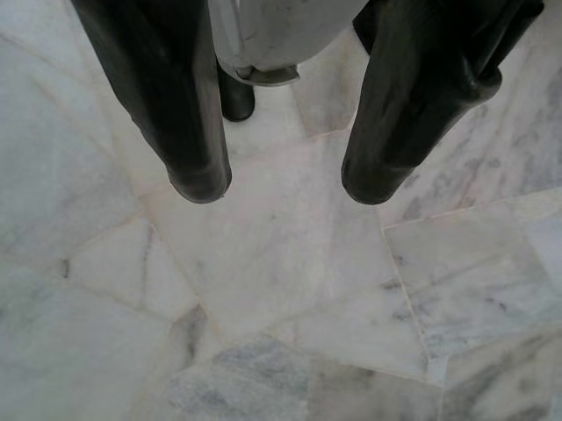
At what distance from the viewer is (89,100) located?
55.8 cm

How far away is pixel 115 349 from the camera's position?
2.028 ft

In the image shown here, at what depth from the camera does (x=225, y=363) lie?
0.666 meters

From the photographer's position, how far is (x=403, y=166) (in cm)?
7.7

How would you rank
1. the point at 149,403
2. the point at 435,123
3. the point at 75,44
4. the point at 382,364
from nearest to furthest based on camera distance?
the point at 435,123, the point at 75,44, the point at 149,403, the point at 382,364

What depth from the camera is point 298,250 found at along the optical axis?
66.8cm

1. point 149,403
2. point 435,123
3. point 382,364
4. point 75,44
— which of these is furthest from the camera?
point 382,364

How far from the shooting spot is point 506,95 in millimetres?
733

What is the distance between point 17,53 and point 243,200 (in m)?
0.415

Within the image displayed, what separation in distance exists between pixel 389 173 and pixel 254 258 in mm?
583

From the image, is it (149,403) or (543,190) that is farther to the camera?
(543,190)

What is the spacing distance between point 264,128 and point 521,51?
0.577 m

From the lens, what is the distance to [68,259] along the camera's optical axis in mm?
582

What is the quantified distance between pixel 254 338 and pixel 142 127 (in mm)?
662

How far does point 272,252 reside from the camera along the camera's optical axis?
2.156 ft

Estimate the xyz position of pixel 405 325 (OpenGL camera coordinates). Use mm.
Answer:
(260, -248, -747)

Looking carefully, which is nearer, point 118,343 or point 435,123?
point 435,123

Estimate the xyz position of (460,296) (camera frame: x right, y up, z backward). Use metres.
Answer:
(0.393, -0.193, -0.775)

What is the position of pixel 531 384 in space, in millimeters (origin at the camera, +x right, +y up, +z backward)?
(617, -434, -868)

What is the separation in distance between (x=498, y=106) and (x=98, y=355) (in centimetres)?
92.3

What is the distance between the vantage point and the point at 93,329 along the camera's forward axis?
60.5 centimetres

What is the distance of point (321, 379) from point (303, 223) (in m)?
0.329
